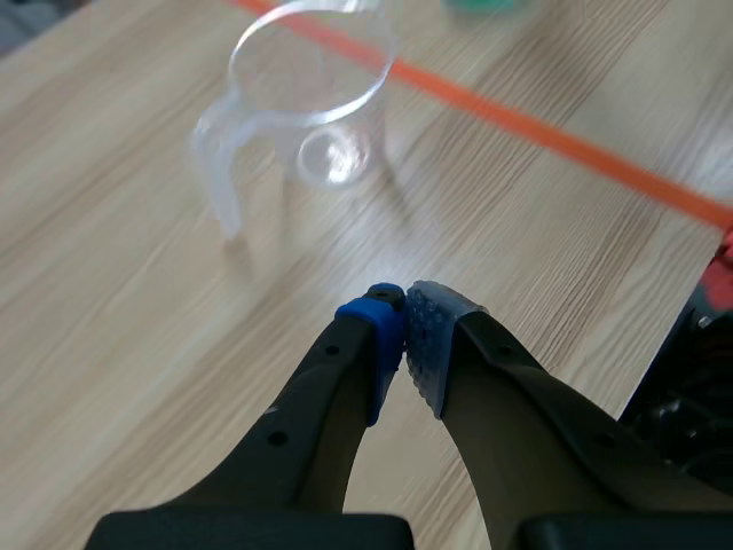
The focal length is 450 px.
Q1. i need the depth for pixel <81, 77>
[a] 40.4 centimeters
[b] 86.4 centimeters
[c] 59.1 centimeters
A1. [a]

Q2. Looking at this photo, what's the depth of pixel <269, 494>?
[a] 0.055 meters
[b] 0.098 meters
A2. [a]

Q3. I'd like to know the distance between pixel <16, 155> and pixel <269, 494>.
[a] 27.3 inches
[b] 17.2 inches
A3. [b]

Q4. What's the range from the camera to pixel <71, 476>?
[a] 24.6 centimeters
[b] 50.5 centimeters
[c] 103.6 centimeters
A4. [a]

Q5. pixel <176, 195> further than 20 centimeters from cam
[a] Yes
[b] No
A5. [a]

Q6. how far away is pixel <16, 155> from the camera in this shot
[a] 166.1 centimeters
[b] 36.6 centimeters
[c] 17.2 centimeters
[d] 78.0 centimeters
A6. [b]

